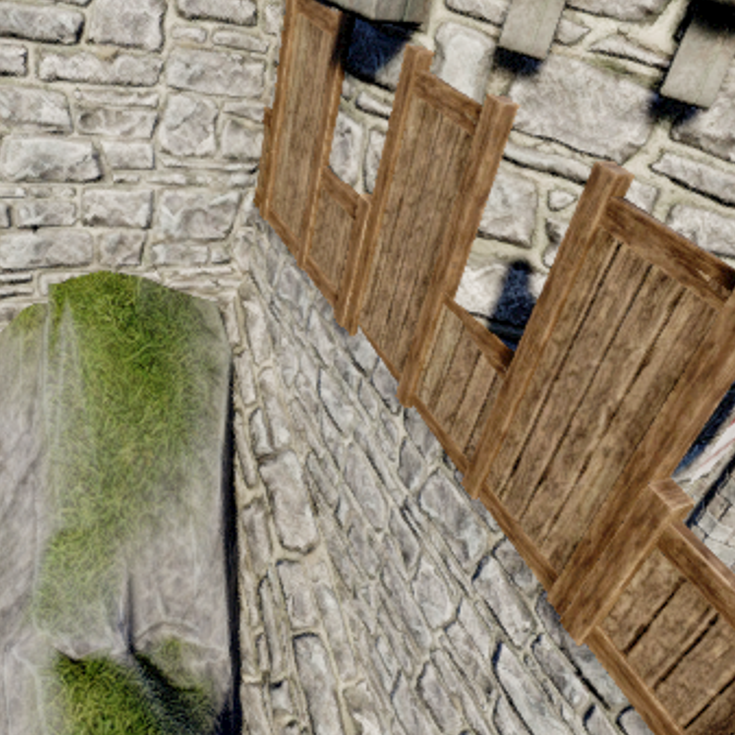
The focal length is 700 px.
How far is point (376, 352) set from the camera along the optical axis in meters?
5.59

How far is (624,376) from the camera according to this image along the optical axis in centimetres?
342

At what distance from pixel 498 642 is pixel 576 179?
3254 mm

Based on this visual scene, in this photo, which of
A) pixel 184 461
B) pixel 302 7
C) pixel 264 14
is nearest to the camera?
pixel 302 7

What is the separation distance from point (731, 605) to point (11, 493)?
6.37 metres

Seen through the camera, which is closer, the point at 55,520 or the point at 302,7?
the point at 302,7

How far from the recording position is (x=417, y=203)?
4845mm

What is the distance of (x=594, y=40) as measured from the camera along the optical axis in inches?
181

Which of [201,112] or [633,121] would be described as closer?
[633,121]

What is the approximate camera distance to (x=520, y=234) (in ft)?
17.6

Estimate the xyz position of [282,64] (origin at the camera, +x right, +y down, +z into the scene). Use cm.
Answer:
(-77, -272, 641)

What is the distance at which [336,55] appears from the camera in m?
5.51

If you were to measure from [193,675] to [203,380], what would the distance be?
3.13m

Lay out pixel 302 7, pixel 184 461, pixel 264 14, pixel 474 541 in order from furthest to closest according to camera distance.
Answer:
pixel 184 461 → pixel 264 14 → pixel 302 7 → pixel 474 541

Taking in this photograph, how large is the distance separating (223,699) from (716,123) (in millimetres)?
7154

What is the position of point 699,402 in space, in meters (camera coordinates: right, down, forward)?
(1.43, 0.16, 3.03)

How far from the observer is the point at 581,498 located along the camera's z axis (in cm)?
375

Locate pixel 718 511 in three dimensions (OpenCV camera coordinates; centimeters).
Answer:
(361, 149, 715)

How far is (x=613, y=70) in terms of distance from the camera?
464 cm

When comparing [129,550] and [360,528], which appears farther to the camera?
[129,550]

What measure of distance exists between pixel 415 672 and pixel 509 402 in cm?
275

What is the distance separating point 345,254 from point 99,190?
2635 mm

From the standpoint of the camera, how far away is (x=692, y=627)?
3.22 meters
